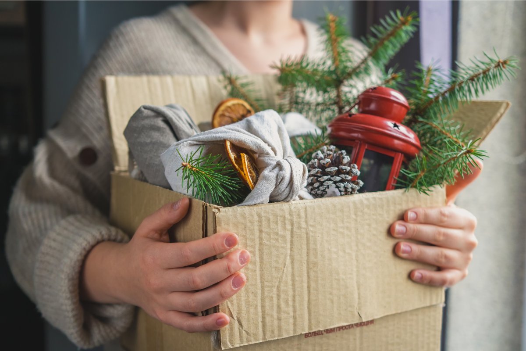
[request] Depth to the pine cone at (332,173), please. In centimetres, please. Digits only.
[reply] 64.2
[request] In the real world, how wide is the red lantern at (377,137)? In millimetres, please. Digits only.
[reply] 111
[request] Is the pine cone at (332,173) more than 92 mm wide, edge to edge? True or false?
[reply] False
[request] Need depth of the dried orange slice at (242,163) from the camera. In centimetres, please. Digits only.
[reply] 59.9
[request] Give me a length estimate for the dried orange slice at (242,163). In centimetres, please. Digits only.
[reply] 5.0
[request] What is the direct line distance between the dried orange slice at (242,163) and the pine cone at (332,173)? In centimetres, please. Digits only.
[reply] 10.1
